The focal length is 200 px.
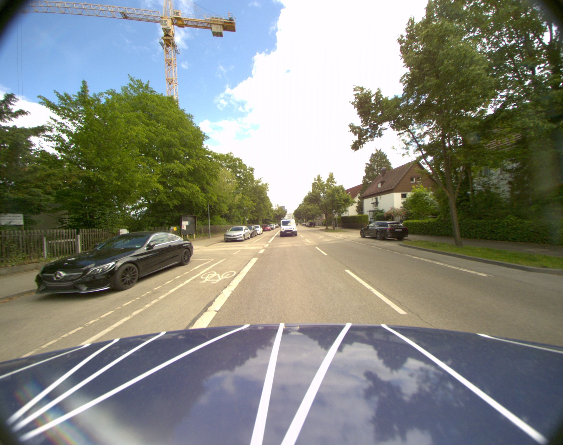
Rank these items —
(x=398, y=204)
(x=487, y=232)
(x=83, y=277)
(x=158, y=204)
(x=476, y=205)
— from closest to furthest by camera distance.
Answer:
(x=83, y=277), (x=487, y=232), (x=476, y=205), (x=158, y=204), (x=398, y=204)

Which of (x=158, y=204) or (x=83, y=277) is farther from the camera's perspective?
(x=158, y=204)

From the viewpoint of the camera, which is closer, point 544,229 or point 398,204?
point 544,229

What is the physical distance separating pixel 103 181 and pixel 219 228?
691 inches

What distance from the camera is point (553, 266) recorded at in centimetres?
597

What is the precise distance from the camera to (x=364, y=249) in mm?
10933

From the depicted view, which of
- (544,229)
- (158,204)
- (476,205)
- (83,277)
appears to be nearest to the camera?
(83,277)

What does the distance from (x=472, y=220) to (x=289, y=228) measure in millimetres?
15638

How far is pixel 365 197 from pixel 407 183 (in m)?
9.51

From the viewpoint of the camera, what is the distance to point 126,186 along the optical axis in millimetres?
9954

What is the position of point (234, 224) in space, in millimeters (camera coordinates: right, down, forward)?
(-7978, -21, 32415)

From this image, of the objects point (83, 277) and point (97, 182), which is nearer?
point (83, 277)

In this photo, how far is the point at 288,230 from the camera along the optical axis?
2349cm

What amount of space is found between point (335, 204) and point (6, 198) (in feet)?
95.5

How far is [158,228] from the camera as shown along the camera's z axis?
15.2 metres

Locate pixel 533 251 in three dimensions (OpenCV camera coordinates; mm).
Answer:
(10399, 1115, 8206)

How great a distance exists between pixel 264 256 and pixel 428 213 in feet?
75.5

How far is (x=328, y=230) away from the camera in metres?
31.5

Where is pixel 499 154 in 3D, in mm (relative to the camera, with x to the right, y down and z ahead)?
(10719, -3475, 9749)

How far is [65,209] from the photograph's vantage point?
9179mm

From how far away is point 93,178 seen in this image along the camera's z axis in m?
8.49

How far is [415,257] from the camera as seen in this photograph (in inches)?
326

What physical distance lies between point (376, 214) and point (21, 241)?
35962 millimetres
